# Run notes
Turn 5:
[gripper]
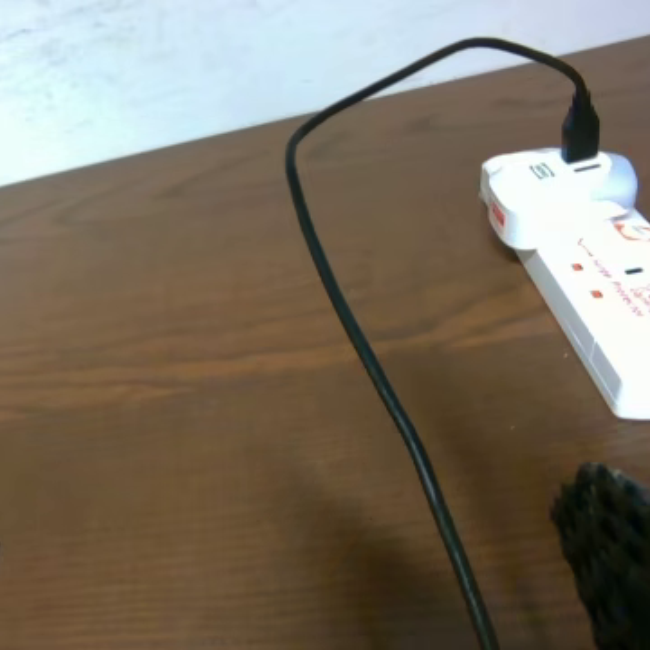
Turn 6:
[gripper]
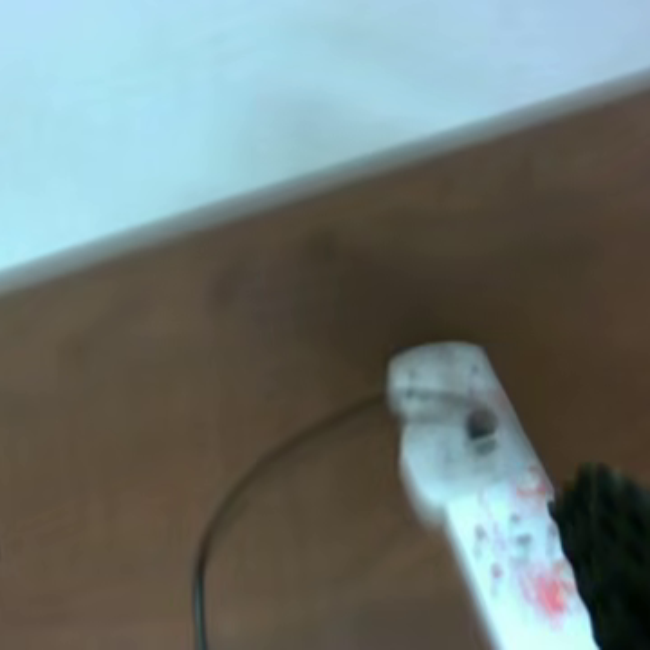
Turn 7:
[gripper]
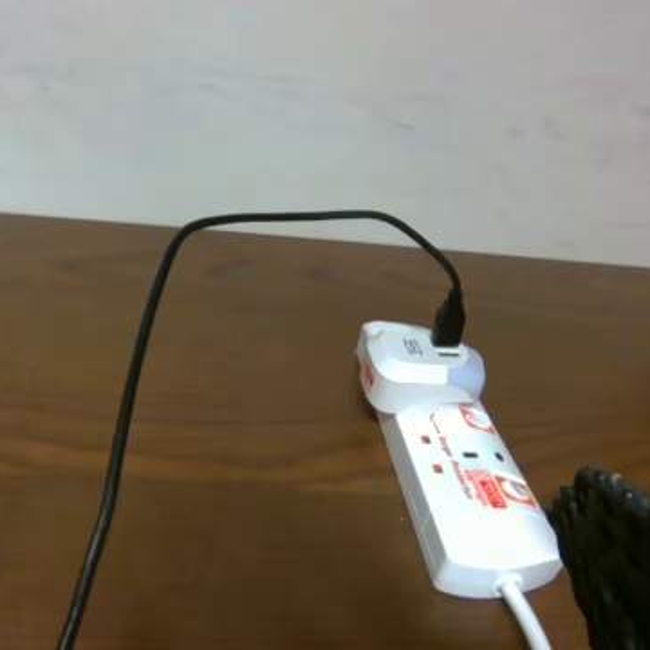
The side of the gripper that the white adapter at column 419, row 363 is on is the right.
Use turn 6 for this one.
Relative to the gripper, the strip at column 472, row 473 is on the right.
